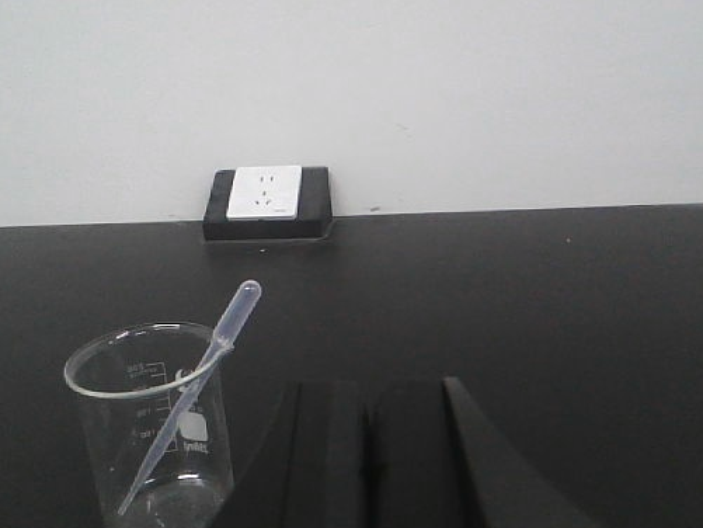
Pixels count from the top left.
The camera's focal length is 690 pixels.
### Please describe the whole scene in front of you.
I see a black work surface against a plain pale wall. On the left is a clear beaker with a translucent plastic pipette leaning in it, and behind it a white power outlet sits in a black housing. Dark, blurry gripper fingers are visible at the bottom, and the right side of the surface is mostly empty.

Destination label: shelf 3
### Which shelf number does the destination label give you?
Shelf 3

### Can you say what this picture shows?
A clear beaker with a plastic dropper in it stands on a black tabletop, with a white power socket further back.

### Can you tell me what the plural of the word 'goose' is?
The plural of 'goose' is 'geese'.

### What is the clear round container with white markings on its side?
A glass beaker

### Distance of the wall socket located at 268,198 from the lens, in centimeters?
Around 84.3 cm.

